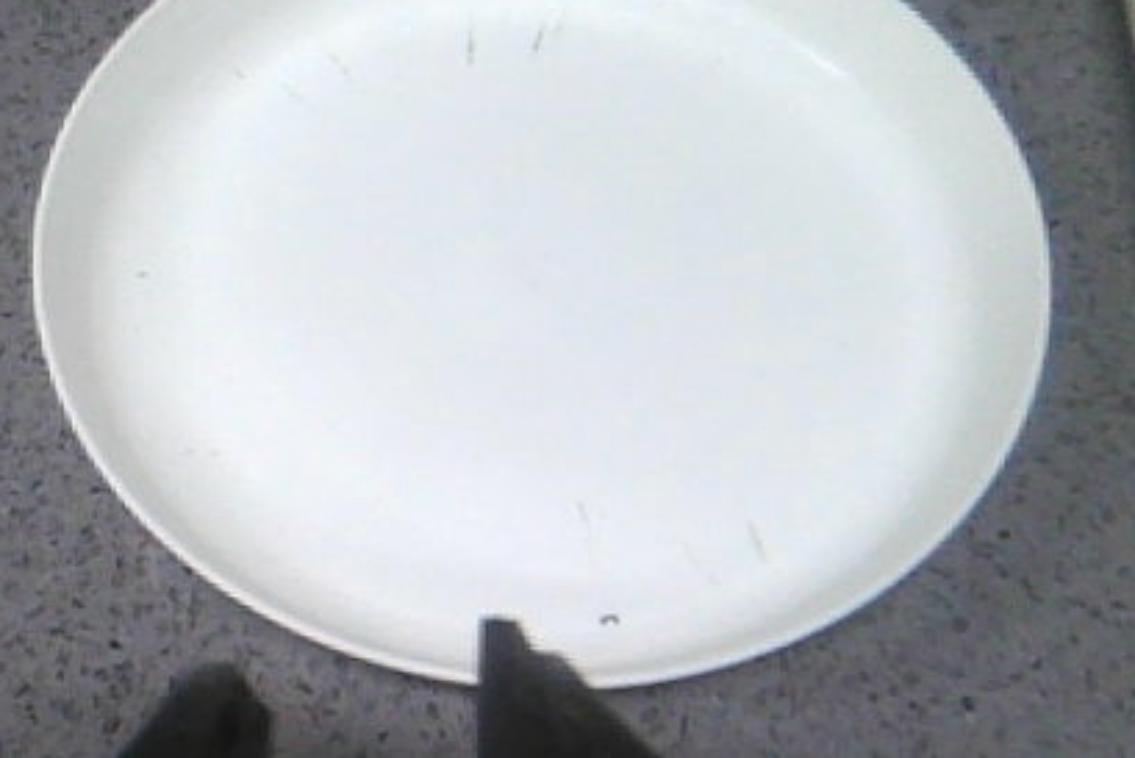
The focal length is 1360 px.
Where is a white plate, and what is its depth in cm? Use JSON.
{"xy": [536, 248], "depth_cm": 27.2}
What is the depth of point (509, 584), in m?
0.235
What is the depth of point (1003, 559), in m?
0.236
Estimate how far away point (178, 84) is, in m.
0.286
